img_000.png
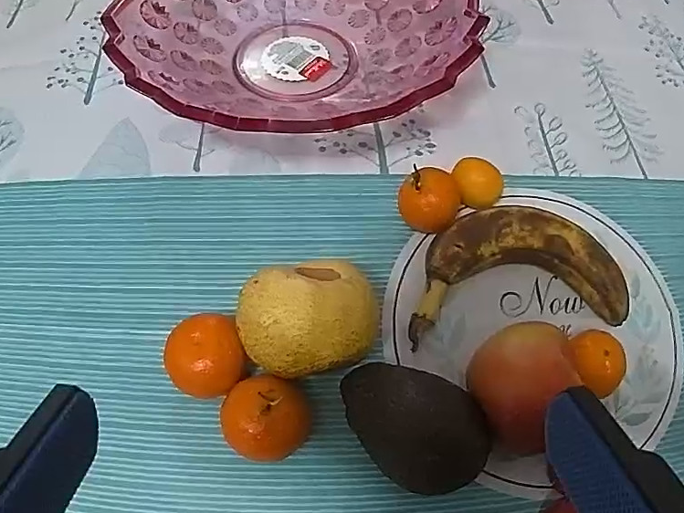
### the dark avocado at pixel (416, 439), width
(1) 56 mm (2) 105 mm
1

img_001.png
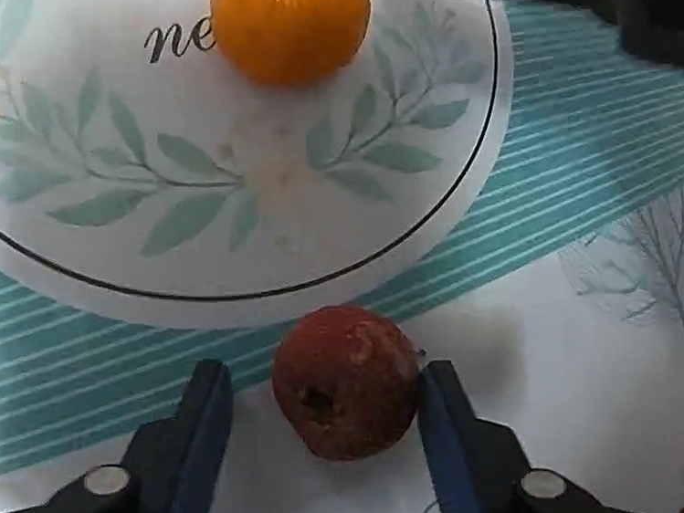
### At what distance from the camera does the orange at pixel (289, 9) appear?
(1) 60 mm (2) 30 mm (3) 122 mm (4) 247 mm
3

